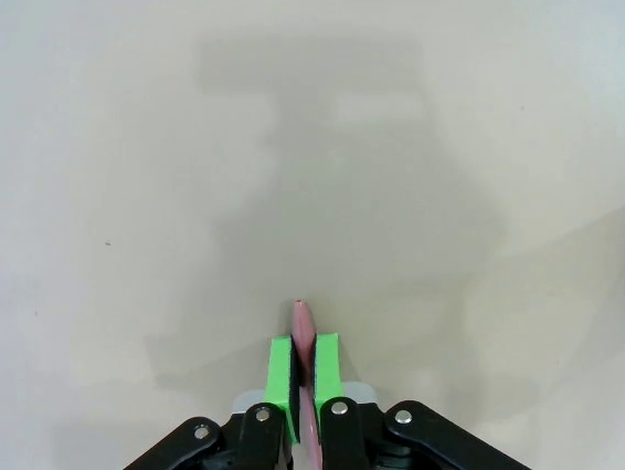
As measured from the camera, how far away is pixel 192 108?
0.136 m

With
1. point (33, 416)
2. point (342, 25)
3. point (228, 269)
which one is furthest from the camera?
point (33, 416)

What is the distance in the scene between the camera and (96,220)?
5.72 inches

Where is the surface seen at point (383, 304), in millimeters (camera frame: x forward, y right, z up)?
(154, 28, -27)

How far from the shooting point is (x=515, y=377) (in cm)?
16.4

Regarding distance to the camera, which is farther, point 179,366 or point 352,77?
point 179,366

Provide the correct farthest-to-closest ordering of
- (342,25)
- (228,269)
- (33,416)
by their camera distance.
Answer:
(33,416) → (228,269) → (342,25)

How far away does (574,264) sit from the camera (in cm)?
15.1

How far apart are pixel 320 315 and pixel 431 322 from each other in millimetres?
45

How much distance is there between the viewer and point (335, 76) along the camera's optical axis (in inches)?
5.28

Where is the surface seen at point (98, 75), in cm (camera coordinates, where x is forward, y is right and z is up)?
(13.2, -8.2, 6.3)

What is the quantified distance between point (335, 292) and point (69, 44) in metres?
0.148

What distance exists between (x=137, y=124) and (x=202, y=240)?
0.051 meters

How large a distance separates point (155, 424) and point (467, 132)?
189mm

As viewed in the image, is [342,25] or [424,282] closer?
[342,25]

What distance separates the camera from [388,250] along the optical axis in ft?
0.489

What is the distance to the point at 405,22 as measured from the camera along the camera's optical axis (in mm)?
129

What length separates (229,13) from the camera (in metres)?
0.128

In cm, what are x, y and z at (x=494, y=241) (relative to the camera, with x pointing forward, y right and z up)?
(14.9, 7.2, -0.2)

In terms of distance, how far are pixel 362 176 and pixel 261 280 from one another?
0.054 metres

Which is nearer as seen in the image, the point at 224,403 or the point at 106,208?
the point at 106,208

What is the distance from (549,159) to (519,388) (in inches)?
4.21

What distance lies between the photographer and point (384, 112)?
13.7 centimetres
